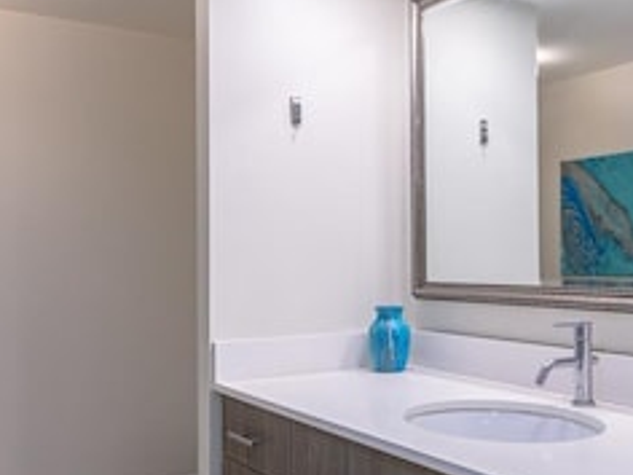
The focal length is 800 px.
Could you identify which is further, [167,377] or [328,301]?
[167,377]

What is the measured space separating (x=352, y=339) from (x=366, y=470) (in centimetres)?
87

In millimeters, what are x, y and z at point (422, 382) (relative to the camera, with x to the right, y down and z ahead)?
(298, 397, 2154)

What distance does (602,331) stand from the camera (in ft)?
5.99

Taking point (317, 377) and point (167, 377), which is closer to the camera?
point (317, 377)

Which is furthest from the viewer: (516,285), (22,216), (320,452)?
(22,216)

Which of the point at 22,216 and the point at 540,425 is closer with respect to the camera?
the point at 540,425

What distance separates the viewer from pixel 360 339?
2.42m

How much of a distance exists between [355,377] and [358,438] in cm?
70

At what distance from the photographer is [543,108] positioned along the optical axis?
203 centimetres

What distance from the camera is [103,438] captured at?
10.6 feet

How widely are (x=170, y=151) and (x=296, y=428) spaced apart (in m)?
1.86

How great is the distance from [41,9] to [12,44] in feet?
0.56

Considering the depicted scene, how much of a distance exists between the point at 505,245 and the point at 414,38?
0.75 meters

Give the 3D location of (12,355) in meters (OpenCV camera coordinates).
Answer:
(-1.09, 0.44, 3.10)

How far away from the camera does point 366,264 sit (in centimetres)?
247

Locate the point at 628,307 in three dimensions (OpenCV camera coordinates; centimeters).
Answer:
(72, 16, 174)

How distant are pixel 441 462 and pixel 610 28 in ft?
3.71

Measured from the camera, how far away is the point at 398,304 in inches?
98.8

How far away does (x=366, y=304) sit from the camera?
2.47 m

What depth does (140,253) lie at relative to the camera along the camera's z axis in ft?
11.0

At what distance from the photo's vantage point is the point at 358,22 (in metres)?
2.50

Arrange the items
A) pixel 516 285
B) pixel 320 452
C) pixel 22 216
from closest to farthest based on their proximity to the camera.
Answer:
pixel 320 452
pixel 516 285
pixel 22 216
